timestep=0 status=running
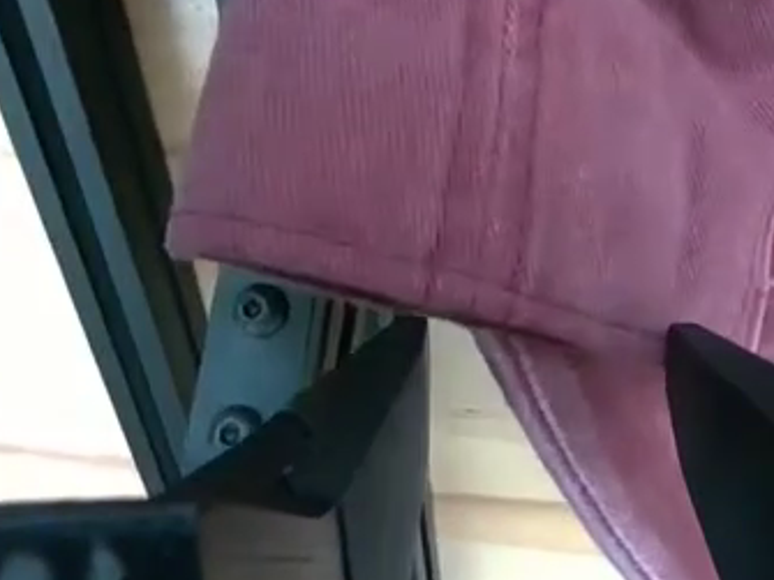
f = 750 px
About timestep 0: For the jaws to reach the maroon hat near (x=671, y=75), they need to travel 17 millimeters right, 38 millimeters up and 17 millimeters forward.
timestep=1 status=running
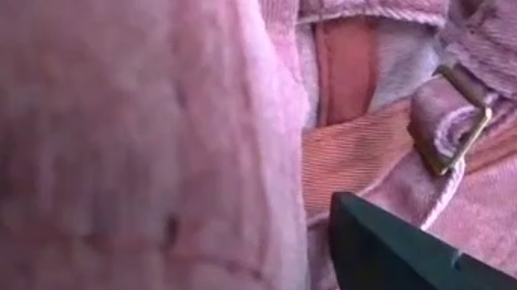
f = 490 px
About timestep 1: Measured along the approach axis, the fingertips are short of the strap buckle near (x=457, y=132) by 15 millimeters.
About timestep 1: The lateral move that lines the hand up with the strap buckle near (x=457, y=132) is 49 millimeters right.
